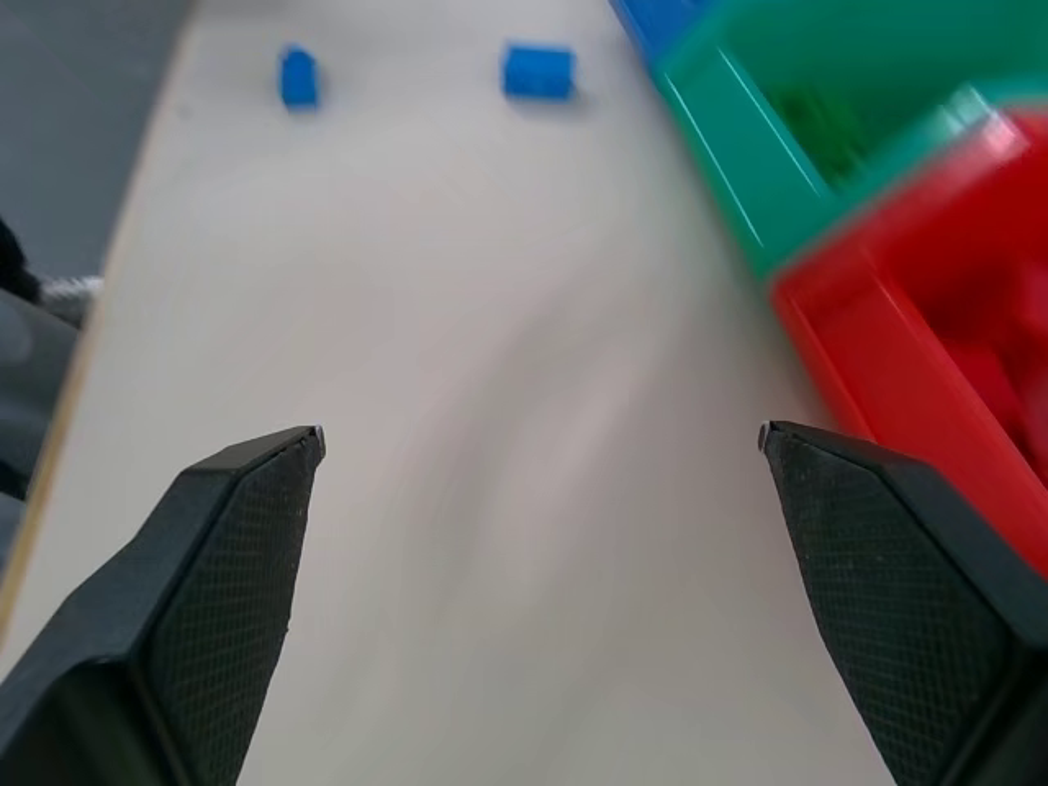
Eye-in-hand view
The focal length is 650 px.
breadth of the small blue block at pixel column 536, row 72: 0.031 m.
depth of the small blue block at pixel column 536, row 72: 0.288 m.
